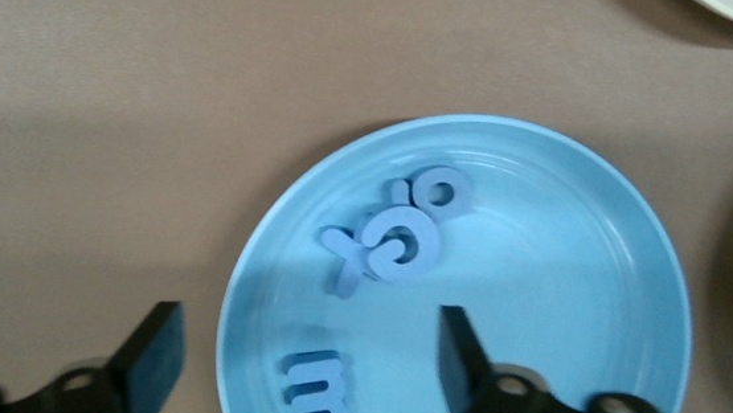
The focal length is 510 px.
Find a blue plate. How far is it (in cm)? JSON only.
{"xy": [560, 268], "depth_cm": 22.6}
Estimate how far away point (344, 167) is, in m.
0.205
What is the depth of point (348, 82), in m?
0.223
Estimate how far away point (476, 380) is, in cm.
11.5
